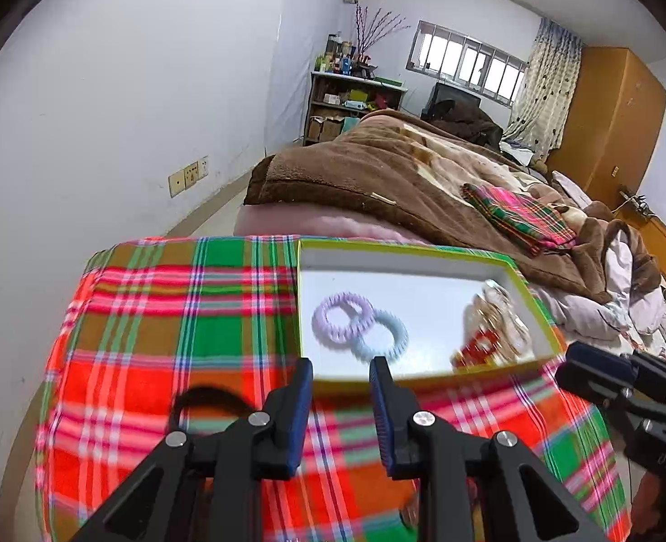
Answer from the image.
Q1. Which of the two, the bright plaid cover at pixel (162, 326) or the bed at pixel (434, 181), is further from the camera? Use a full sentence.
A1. Looking at the bright plaid cover at pixel (162, 326) and the bed at pixel (434, 181), the one further back is the bed.

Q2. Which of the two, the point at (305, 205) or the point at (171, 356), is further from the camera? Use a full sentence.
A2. Looking at the point at (305, 205) and the point at (171, 356), the one further back is the point at (305, 205).

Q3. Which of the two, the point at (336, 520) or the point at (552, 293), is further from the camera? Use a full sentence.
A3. Looking at the point at (336, 520) and the point at (552, 293), the one further back is the point at (552, 293).

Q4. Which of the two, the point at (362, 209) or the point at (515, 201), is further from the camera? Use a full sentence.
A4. Looking at the point at (362, 209) and the point at (515, 201), the one further back is the point at (515, 201).

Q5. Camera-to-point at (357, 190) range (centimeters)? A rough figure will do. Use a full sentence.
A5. The point at (357, 190) appears at a camera distance of 42 cm.

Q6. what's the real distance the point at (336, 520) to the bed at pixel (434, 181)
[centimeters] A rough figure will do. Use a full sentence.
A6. As the crow flies, the point at (336, 520) to the bed at pixel (434, 181) is 68 cm.

